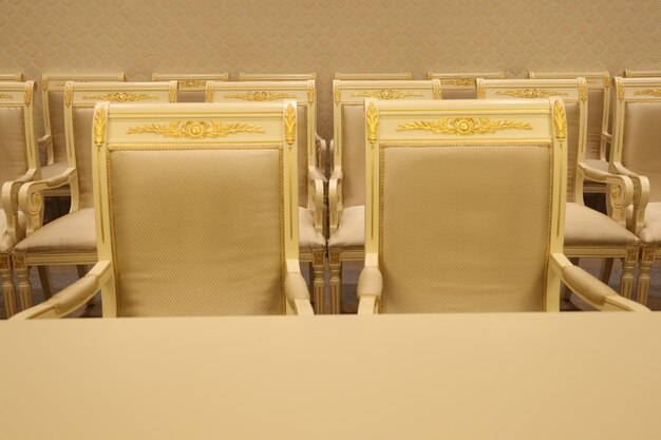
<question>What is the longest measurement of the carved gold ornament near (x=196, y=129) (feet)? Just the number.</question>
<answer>1.2</answer>
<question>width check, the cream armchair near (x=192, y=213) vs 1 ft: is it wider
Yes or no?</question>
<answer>Yes.</answer>
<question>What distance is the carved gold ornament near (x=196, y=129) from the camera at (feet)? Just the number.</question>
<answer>9.2</answer>
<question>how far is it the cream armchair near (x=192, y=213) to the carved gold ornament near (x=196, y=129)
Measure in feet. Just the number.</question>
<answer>0.7</answer>
